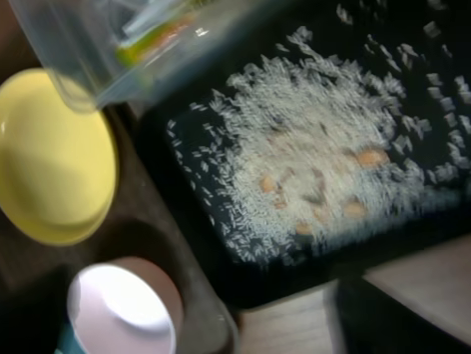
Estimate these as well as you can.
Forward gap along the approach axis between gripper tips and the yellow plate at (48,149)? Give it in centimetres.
Approximately 26.5 cm.
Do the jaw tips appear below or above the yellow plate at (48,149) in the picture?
Below.
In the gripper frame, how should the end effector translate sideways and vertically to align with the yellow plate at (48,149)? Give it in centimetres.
Left 16.8 cm / down 5.5 cm.
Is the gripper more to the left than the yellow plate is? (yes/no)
No.
